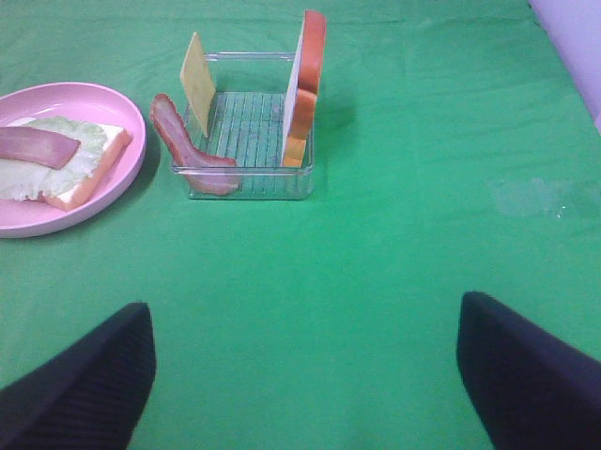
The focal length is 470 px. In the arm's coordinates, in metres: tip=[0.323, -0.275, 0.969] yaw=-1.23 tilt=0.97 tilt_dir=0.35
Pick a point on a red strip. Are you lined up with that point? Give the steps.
Red strip: at (178, 136)
Spot straight below the gripper: below the image
Error right in the image ≈ -0.110 m
Error up in the image ≈ 0.264 m
Image right, in the arm's axes = (cos(yaw), sin(yaw)) = (cos(-1.23), sin(-1.23)) = (0.334, -0.942)
Image up, in the arm's axes = (-sin(yaw), cos(yaw)) = (0.942, 0.334)
Move = error right × image right + error up × image up = -0.110 × (0.334, -0.942) + 0.264 × (0.942, 0.334) = (0.212, 0.192) m
Goal = tip + move = (0.323, -0.275) + (0.212, 0.192) = (0.535, -0.083) m
Distance to move = √(0.212² + 0.192²) = 0.286 m
Lined up (within 0.02 m)? 0.286 ≥ 0.02, so no
